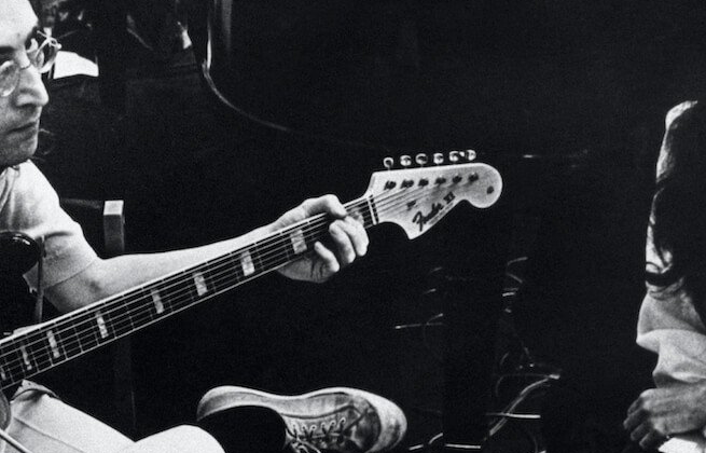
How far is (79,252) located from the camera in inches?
53.8

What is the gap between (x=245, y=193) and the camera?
4.79 ft

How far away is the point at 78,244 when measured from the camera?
137cm

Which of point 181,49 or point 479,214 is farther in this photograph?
point 181,49

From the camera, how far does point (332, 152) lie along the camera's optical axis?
1.55 meters

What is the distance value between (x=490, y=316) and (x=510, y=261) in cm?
8

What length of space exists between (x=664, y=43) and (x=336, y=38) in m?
0.46

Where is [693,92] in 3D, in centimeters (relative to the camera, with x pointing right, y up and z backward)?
(43, 17, -144)

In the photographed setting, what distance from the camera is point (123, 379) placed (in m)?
1.39

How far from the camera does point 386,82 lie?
1.65m

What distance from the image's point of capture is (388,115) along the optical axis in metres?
1.65

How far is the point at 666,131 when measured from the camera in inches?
57.2

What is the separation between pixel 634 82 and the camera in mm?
1592

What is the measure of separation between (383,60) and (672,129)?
43 centimetres

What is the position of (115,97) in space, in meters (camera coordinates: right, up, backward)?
(-0.32, 0.18, -1.49)

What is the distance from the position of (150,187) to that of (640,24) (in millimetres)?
736

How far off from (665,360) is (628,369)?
6 cm

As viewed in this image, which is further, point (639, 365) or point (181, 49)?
point (181, 49)

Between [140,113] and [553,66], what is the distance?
61 centimetres

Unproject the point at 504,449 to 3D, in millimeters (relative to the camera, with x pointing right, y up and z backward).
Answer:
(212, -313, -1626)
